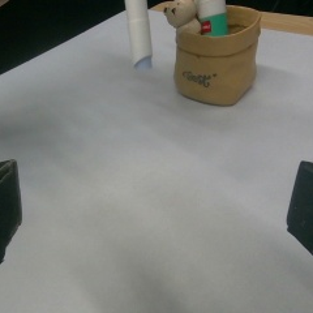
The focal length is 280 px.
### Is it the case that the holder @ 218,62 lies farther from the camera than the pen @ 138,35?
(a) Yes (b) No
(a)

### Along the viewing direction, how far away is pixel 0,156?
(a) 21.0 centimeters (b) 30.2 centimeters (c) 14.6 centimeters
(b)

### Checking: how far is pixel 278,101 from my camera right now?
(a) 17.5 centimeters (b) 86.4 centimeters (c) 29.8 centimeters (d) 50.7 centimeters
(c)

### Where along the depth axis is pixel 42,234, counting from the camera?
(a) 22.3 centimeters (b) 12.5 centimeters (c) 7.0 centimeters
(a)

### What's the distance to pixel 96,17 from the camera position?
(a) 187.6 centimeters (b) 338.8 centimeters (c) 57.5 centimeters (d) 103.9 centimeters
(c)

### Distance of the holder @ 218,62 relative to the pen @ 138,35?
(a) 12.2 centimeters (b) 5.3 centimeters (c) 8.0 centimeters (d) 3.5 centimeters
(a)

